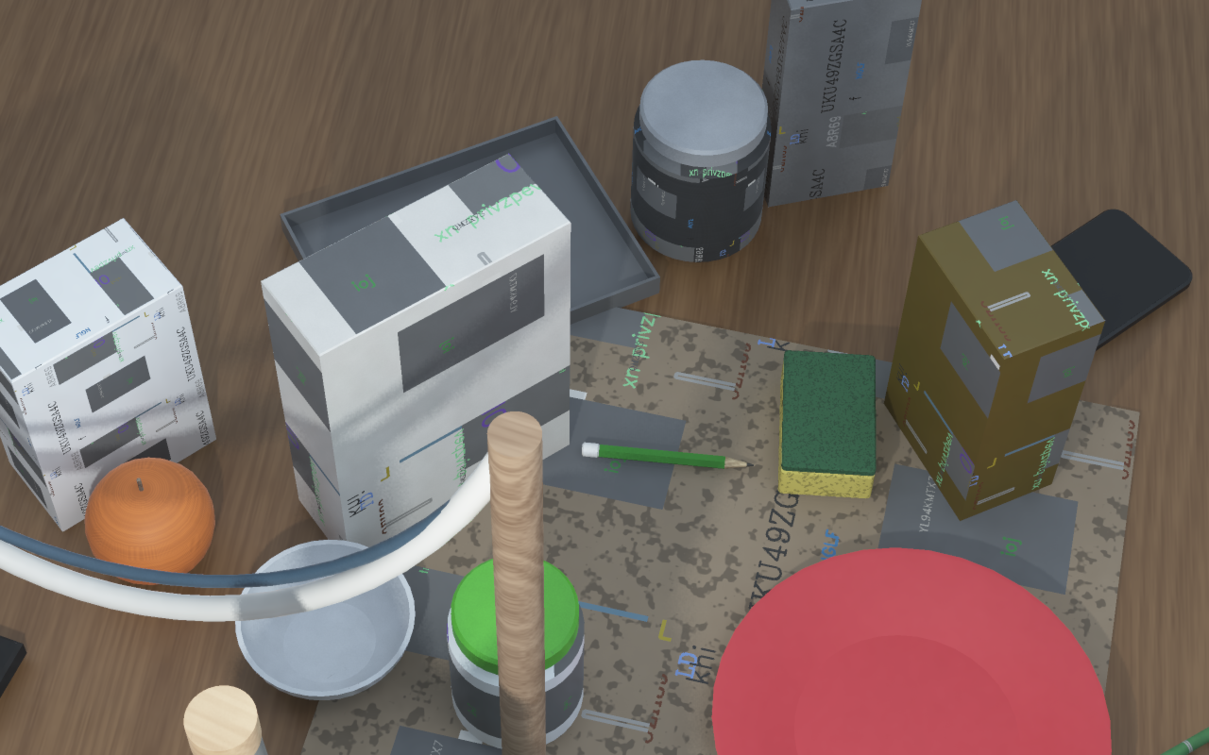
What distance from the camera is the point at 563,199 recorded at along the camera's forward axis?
148.1 cm

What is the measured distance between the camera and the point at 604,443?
137.0 cm

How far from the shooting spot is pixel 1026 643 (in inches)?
50.32

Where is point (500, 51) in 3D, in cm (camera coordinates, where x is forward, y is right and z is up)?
(156.1, -7.2, 22.6)

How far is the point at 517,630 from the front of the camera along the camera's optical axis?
3.150ft

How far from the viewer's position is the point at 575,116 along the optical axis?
1.527 metres

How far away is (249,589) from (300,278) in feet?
0.660

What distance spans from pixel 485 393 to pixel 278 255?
0.252 meters

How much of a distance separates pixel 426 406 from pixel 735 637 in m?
0.217

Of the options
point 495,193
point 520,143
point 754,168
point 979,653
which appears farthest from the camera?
point 520,143

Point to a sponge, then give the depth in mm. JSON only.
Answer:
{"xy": [827, 425], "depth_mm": 1342}

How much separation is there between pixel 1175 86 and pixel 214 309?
669mm

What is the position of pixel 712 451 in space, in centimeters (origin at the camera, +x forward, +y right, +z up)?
(136.8, 6.5, -4.5)

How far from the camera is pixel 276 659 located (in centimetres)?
127.2

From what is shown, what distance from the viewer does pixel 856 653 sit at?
128.4 centimetres

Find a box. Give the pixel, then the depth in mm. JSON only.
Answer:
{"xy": [990, 358], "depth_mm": 1223}

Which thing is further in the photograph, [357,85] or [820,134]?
[357,85]

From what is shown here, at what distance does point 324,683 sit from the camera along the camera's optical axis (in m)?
1.267

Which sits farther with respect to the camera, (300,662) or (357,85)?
(357,85)
